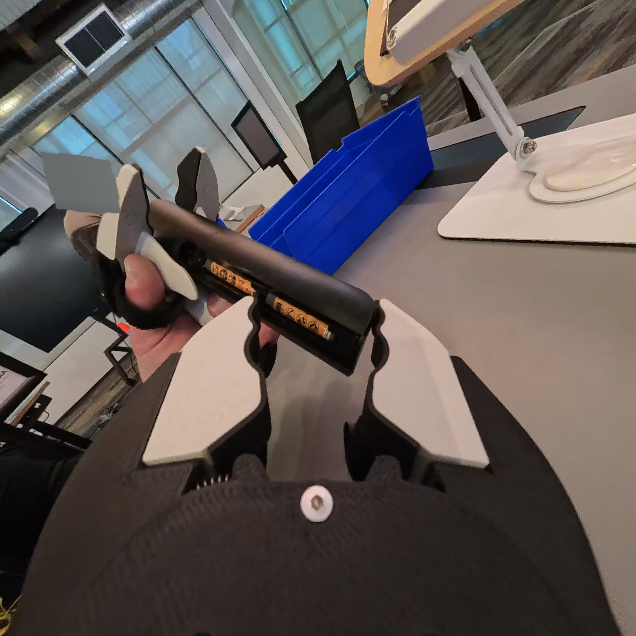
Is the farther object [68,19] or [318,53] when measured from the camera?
[318,53]

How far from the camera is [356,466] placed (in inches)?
7.48

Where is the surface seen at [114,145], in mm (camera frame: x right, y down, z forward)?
(-3005, -2541, 3932)

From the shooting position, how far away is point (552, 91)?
1.89 metres

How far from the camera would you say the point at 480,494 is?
55 millimetres

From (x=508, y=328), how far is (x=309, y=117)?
60.57 inches

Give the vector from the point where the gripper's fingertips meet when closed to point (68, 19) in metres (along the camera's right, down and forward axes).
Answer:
(-2.802, -3.345, 2.856)

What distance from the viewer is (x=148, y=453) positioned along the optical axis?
0.06m

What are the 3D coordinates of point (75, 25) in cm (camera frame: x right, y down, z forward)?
(-259.0, -312.3, 284.4)

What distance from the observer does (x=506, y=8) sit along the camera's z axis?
0.17 m

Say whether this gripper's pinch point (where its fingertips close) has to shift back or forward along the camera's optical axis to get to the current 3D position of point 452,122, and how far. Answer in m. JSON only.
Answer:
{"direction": "forward", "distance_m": 2.482}

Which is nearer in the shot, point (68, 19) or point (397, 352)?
point (397, 352)

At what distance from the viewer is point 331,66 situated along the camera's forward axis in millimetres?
4744

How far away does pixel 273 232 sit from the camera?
53.7cm

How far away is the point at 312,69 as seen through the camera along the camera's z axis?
15.127 feet

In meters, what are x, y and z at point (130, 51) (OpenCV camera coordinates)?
(-2.508, -3.564, 3.573)

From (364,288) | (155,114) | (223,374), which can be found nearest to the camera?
(223,374)

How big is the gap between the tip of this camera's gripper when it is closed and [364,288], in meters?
0.20

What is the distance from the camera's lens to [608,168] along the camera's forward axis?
21.4 cm

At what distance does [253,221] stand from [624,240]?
181.6cm

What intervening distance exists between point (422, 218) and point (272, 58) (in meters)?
5.73

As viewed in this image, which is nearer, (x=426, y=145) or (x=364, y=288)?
(x=364, y=288)

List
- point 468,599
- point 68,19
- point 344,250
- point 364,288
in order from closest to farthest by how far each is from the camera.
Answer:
point 468,599 → point 364,288 → point 344,250 → point 68,19

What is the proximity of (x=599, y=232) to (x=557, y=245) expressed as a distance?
2.3 centimetres

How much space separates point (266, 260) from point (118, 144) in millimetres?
5435

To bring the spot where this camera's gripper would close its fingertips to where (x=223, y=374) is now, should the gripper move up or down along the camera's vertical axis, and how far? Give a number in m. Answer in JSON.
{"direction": "down", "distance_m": 0.026}

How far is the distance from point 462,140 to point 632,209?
335 millimetres
